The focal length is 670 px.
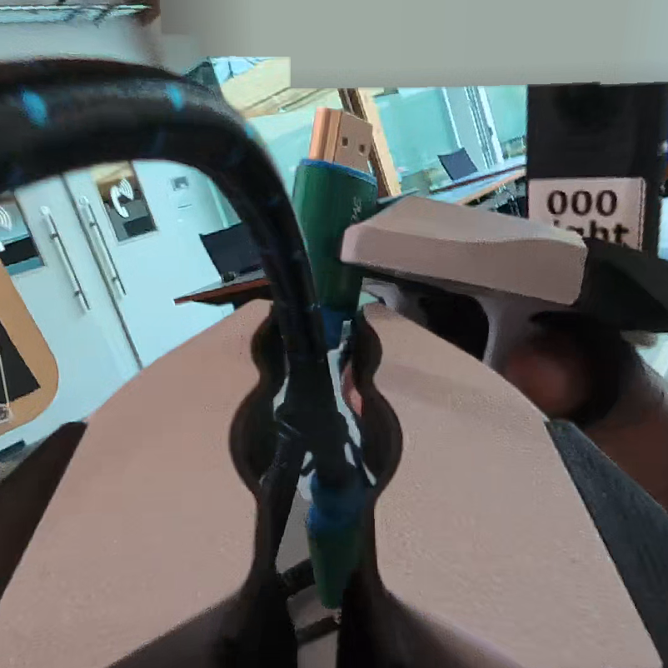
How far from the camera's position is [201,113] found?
6.4cm

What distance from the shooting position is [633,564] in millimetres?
73

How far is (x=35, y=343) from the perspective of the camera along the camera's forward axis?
0.607 metres

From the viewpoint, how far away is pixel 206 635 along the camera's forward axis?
6.6 cm

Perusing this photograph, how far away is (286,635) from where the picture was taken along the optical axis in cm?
38.4

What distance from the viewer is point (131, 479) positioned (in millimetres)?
83

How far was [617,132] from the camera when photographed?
224 millimetres
